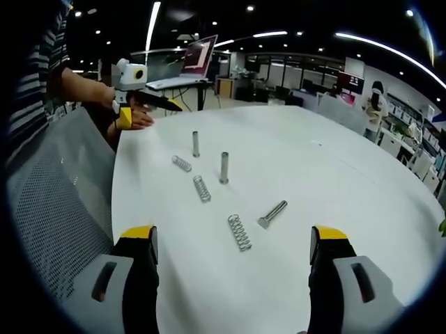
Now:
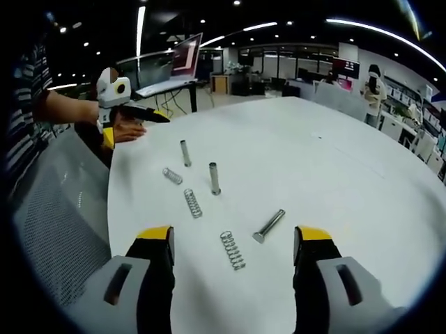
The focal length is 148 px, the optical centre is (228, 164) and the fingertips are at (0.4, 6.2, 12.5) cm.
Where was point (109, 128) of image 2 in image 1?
[127, 108]
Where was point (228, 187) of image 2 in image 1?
[235, 178]
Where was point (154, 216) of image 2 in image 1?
[161, 200]
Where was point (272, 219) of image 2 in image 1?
[277, 208]
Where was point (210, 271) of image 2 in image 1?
[218, 250]
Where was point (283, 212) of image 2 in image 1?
[286, 203]
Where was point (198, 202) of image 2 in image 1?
[207, 188]
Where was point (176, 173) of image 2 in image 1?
[185, 161]
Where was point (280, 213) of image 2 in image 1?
[283, 204]
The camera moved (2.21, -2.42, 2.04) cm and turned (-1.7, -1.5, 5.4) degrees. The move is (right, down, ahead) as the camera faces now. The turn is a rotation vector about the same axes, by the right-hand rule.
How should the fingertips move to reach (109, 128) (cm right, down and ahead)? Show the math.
Match in image 1: (127, 108)
Lens distortion: too large to triangulate
Depth: about 18.6 cm
Right of the camera: about -20.3 cm
Down from the camera: about -6.2 cm
Offset = (right, down, depth) - fingertips = (-20.3, -6.2, 18.6) - (0.4, 6.2, 12.5) = (-20.7, -12.4, 6.1) cm
Between the fingers? no
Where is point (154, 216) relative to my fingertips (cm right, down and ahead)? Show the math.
Match in image 1: (161, 200)
Lens distortion: too large to triangulate
Depth: about 20.6 cm
Right of the camera: about -12.0 cm
Down from the camera: about 8.3 cm
Offset = (right, down, depth) - fingertips = (-12.0, 8.3, 20.6) - (0.4, 6.2, 12.5) = (-12.4, 2.1, 8.1) cm
Between the fingers? no
